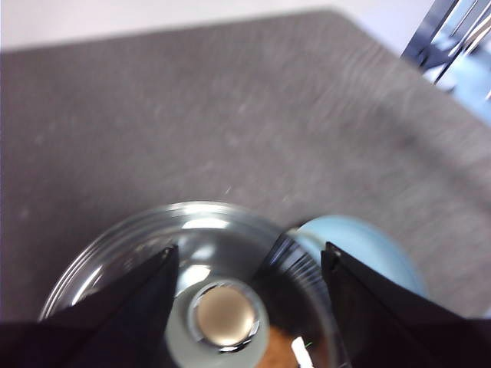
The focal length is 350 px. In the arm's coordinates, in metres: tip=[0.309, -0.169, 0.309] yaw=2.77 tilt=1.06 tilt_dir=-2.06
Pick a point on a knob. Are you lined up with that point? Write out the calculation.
Knob: pixel (223, 317)
Spot straight below the gripper: (215, 338)
Gap right in the image ≈ 0.004 m
Gap up in the image ≈ 0.012 m
Image right, in the arm's axes = (cos(yaw), sin(yaw)) = (cos(2.77), sin(2.77)) = (-0.932, 0.363)
Image up, in the arm's axes = (-sin(yaw), cos(yaw)) = (-0.363, -0.932)
Move = gap right · image right + gap up · image up = 0.004 · (-0.932, 0.363) + 0.012 · (-0.363, -0.932) = (-0.008, -0.010) m
Goal = tip + move = (0.309, -0.169) + (-0.008, -0.010) = (0.301, -0.179) m
Length of the move = √((-0.008)² + (-0.010)²) = 0.013 m
Lined up (within 0.02 m)? 0.013 < 0.02, so yes
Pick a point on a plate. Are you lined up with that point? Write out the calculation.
Plate: pixel (360, 248)
Spot straight below the gripper: (215, 338)
Gap right in the image ≈ 0.228 m
Gap up in the image ≈ 0.190 m
Image right, in the arm's axes = (cos(yaw), sin(yaw)) = (cos(2.77), sin(2.77)) = (-0.932, 0.363)
Image up, in the arm's axes = (-sin(yaw), cos(yaw)) = (-0.363, -0.932)
Move = gap right · image right + gap up · image up = 0.228 · (-0.932, 0.363) + 0.190 · (-0.363, -0.932) = (-0.281, -0.094) m
Goal = tip + move = (0.309, -0.169) + (-0.281, -0.094) = (0.028, -0.263) m
Length of the move = √((-0.281)² + (-0.094)²) = 0.296 m
Lined up (within 0.02 m)? 0.296 ≥ 0.02, so no
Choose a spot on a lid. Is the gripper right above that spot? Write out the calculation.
Lid: pixel (185, 238)
Spot straight below the gripper: (215, 338)
Gap right in the image ≈ -0.027 m
Gap up in the image ≈ 0.118 m
Image right, in the arm's axes = (cos(yaw), sin(yaw)) = (cos(2.77), sin(2.77)) = (-0.932, 0.363)
Image up, in the arm's axes = (-sin(yaw), cos(yaw)) = (-0.363, -0.932)
Move = gap right · image right + gap up · image up = -0.027 · (-0.932, 0.363) + 0.118 · (-0.363, -0.932) = (-0.018, -0.120) m
Goal = tip + move = (0.309, -0.169) + (-0.018, -0.120) = (0.291, -0.289) m
Length of the move = √((-0.018)² + (-0.120)²) = 0.121 m
Lined up (within 0.02 m)? 0.121 ≥ 0.02, so no
